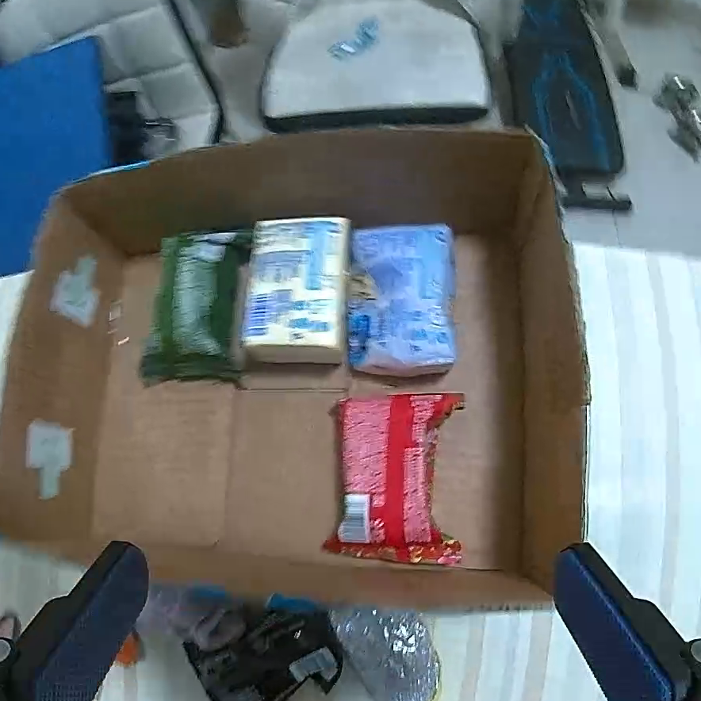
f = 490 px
[request] From the camera's view, does putting your hand on the left side of the black pack at 266,661 and pushing move the black pack at 266,661 toward the silver pack at 392,653?
[reply] yes
[request] Shove the green pack at 194,312 toward the silver pack at 392,653: does it go right or left in this picture?
[reply] right
[request] Is the green pack at 194,312's center x pixel coordinate less than the red pack at 392,479's?
[reply] yes
[request] Rotate this image 180 degrees: would the light blue pack at 404,300 then appear higher than the black pack at 266,661?
[reply] no
